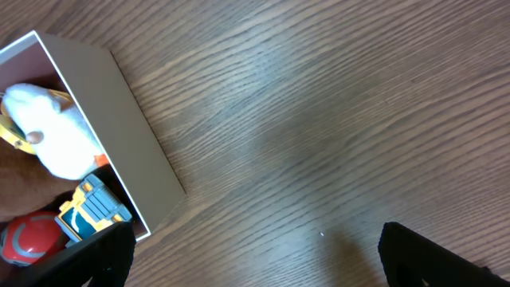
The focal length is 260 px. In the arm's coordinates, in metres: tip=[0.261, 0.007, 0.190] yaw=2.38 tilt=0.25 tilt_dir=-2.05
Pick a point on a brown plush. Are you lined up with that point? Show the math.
Brown plush: pixel (30, 187)
Where the gripper would land: (266, 140)
Error right in the picture ≈ -0.244 m
Error up in the picture ≈ -0.046 m
Picture right, in the arm's axes = (cos(yaw), sin(yaw)) = (cos(2.38), sin(2.38)) = (-0.724, 0.690)
Picture up, in the arm's axes = (-sin(yaw), cos(yaw)) = (-0.690, -0.724)
Move = error right × picture right + error up × picture up = -0.244 × (-0.724, 0.690) + (-0.046) × (-0.690, -0.724) = (0.208, -0.135) m
Target = tip + move = (0.261, 0.007) + (0.208, -0.135) = (0.469, -0.128) m
Distance to move = √(0.208² + (-0.135)²) = 0.248 m
Lined up (within 0.02 m)? 0.248 ≥ 0.02, so no
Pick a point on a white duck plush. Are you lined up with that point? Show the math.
White duck plush: pixel (50, 120)
Where the gripper would land: (266, 140)
Error right in the picture ≈ -0.200 m
Error up in the picture ≈ 0.026 m
Picture right, in the arm's axes = (cos(yaw), sin(yaw)) = (cos(2.38), sin(2.38)) = (-0.724, 0.690)
Picture up, in the arm's axes = (-sin(yaw), cos(yaw)) = (-0.690, -0.724)
Move = error right × picture right + error up × picture up = -0.200 × (-0.724, 0.690) + 0.026 × (-0.690, -0.724) = (0.127, -0.157) m
Target = tip + move = (0.261, 0.007) + (0.127, -0.157) = (0.388, -0.150) m
Distance to move = √(0.127² + (-0.157)²) = 0.202 m
Lined up (within 0.02 m)? 0.202 ≥ 0.02, so no
